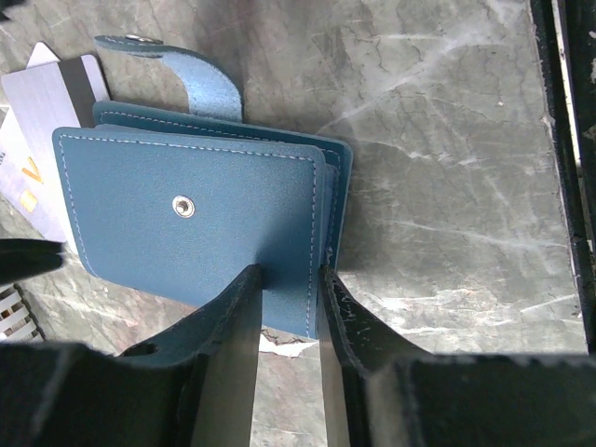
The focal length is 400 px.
Compute the depth of the surface at (380, 358) in camera coordinates. Answer in m. Digits only.
0.069
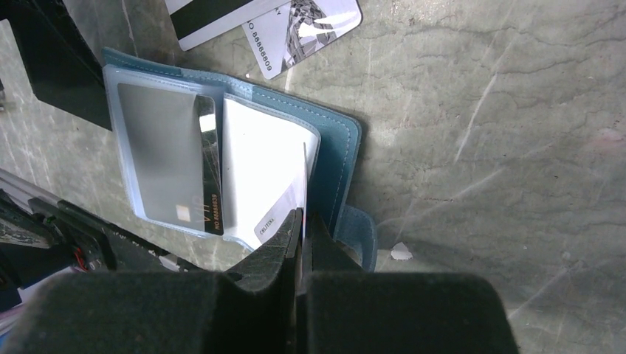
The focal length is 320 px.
Compute the depth of the surface at (334, 105) in camera coordinates. Answer in m. Digits only.
0.134
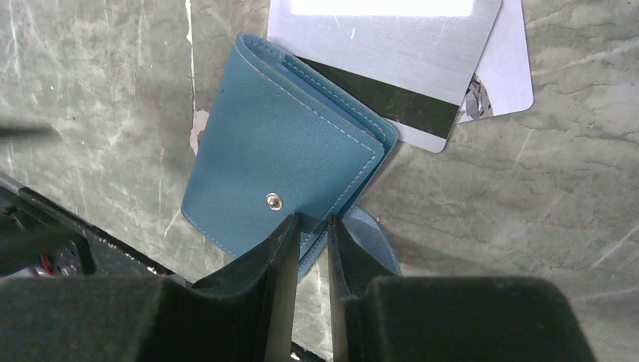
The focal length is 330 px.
Compute the depth of the surface at (275, 183) in camera coordinates. Answer in m. Digits only.
0.145
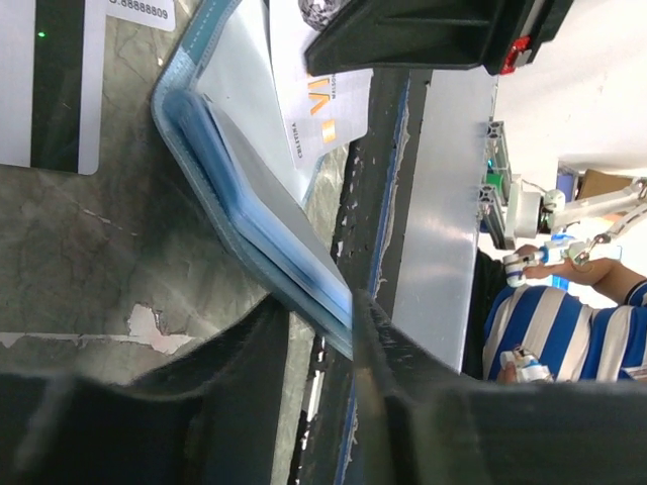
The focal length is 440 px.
Compute the depth of the surface at (576, 147) in camera coordinates. Answer in m. Digits only.
1.961
